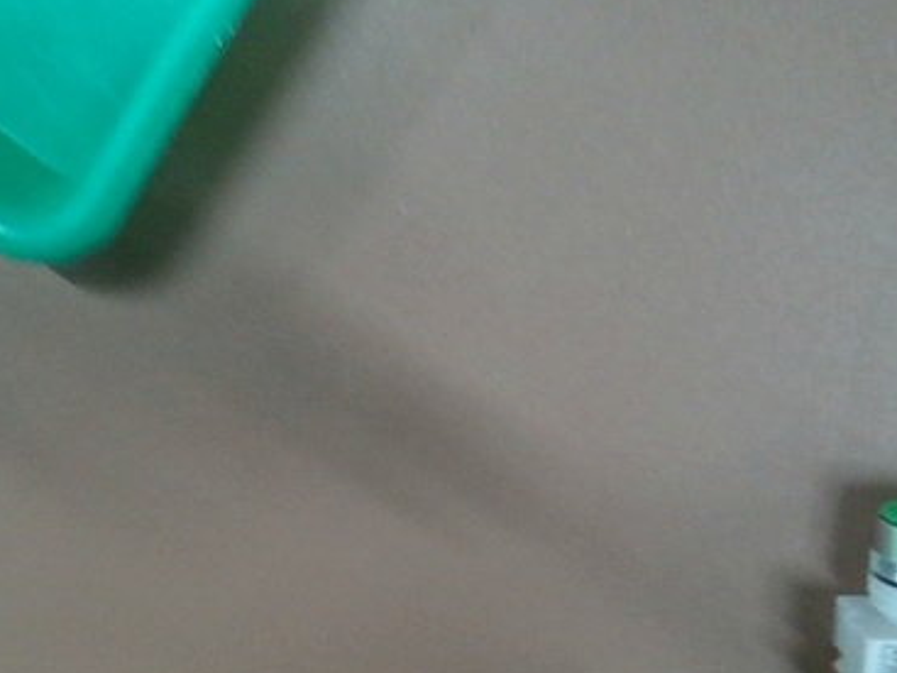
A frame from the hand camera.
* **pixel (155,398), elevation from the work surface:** 0.000 m.
